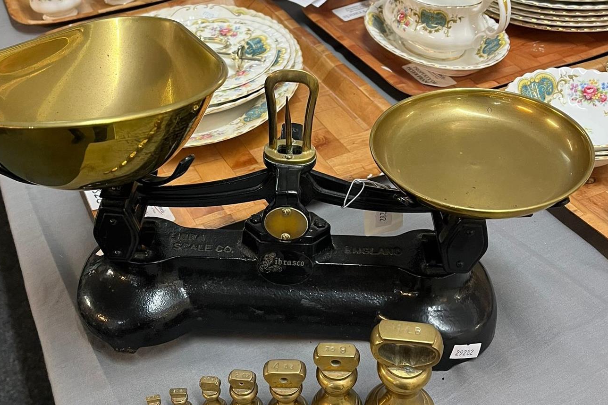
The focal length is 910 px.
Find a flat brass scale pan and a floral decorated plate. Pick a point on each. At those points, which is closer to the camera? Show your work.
Flat brass scale pan: at (482, 152), depth ≈ 68.1 cm
Floral decorated plate: at (241, 114), depth ≈ 93.3 cm
Compare the depths: 68.1 < 93.3
Closer to the camera: flat brass scale pan
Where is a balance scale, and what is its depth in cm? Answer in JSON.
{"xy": [287, 235], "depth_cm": 71.4}
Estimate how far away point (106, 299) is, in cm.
74.4
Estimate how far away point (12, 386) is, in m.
1.136
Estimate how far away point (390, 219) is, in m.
0.825
